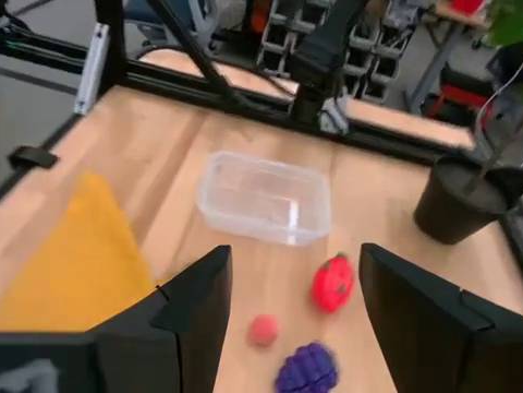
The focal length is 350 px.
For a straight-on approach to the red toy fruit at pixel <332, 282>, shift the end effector 0.071 m to the right and 0.174 m down.
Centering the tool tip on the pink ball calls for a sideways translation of 0.008 m to the left.
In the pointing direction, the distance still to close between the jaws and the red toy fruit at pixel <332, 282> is 0.246 m.
